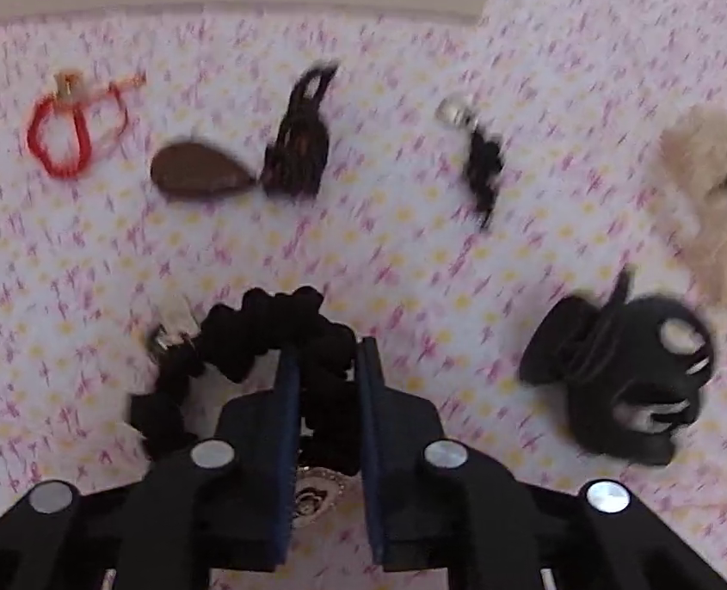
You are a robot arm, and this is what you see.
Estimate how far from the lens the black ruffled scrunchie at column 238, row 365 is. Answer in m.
The black ruffled scrunchie at column 238, row 365 has a depth from the camera of 0.136 m.
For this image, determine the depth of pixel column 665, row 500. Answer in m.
From the lens, pixel column 665, row 500 is about 0.132 m away.
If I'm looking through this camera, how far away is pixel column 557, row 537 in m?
Relative to the camera, pixel column 557, row 537 sits at a depth of 0.070 m.
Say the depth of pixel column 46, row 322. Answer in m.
The distance between the lens and pixel column 46, row 322 is 0.156 m.
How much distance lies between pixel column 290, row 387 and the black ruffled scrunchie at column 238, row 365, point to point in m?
The Euclidean distance from pixel column 290, row 387 to the black ruffled scrunchie at column 238, row 365 measures 0.037 m.
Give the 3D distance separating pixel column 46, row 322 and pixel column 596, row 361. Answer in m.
The distance separating pixel column 46, row 322 and pixel column 596, row 361 is roughly 0.167 m.
